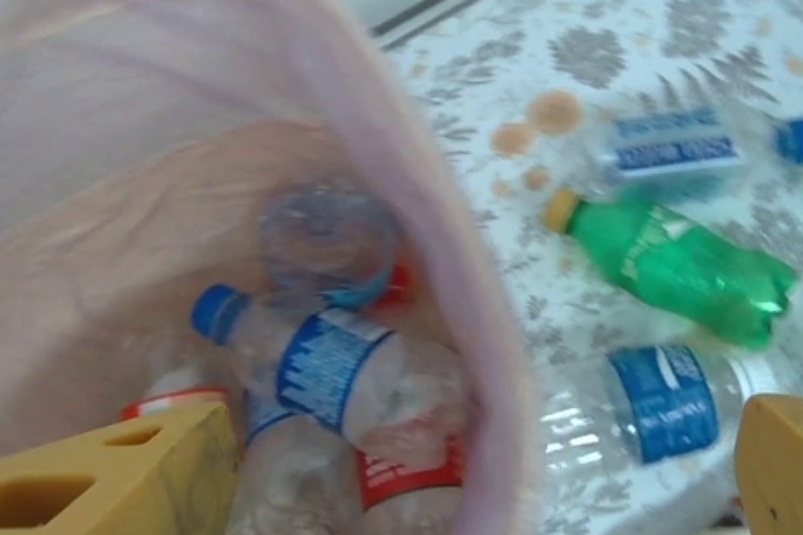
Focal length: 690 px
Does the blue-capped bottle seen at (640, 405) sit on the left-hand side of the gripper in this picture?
No
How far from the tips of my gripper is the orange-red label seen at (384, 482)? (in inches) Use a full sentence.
The orange-red label seen at (384, 482) is located 11.2 inches from the end effector's fingertips.
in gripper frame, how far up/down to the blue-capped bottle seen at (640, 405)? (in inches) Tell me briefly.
The gripper should go 8.0 inches down.
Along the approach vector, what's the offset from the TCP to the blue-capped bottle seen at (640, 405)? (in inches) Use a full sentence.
For the fingertips to be even with the blue-capped bottle seen at (640, 405), the arm must advance 8.6 inches.
